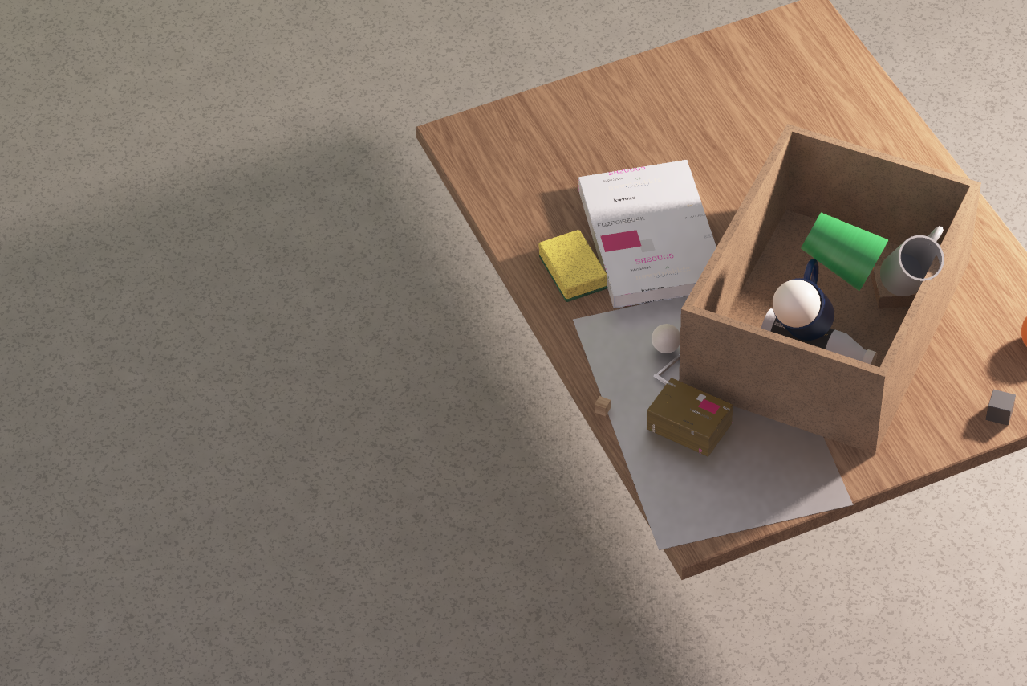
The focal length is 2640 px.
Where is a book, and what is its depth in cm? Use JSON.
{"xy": [647, 231], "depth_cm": 395.9}
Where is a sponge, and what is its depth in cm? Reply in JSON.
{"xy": [573, 266], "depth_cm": 391.4}
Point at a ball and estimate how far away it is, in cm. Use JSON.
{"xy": [666, 338], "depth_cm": 380.6}
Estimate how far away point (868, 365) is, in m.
3.591
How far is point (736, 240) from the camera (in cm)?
378.3
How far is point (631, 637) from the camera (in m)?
4.248
